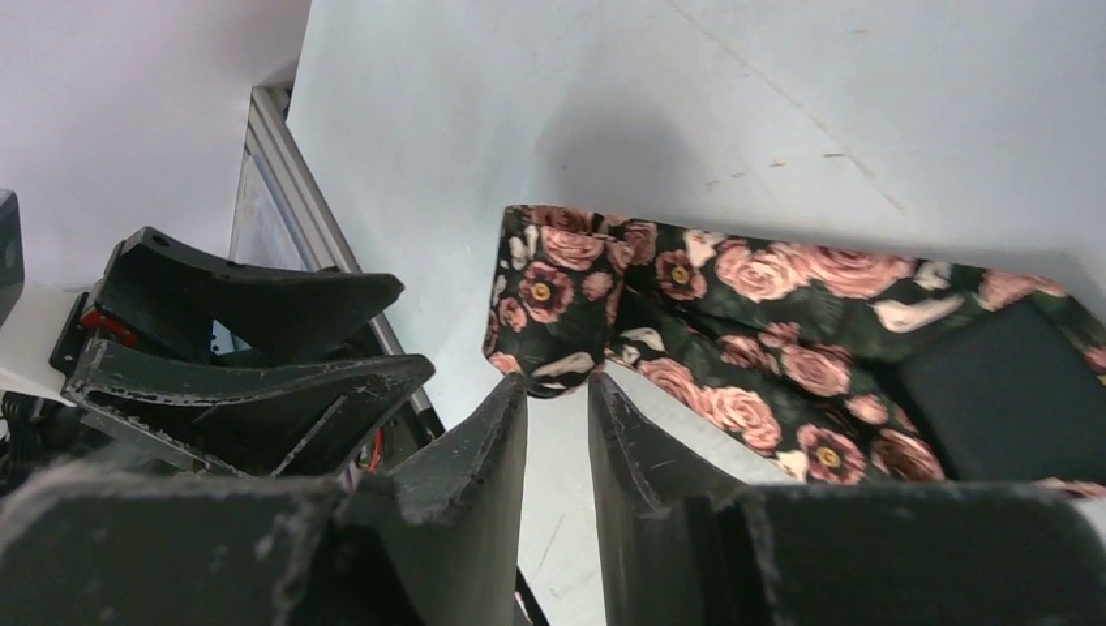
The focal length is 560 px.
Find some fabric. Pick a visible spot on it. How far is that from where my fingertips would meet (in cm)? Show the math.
Where the fingertips would meet: at (554, 381), depth: about 14.9 cm
Fabric: at (758, 325), depth: about 21.2 cm
Ahead = object depth - fingertip depth = 21.2 - 14.9 = 6.3 cm
Right of the fingertips: about 7.6 cm
Down from the fingertips: about -1.3 cm
Distance = sqrt(ahead^2 + right^2 + down^2) = sqrt(6.3^2 + 7.6^2 + (-1.3)^2) = 10.0 cm
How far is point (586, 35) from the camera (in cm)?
24.8
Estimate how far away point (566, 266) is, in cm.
20.8
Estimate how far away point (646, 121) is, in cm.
23.5
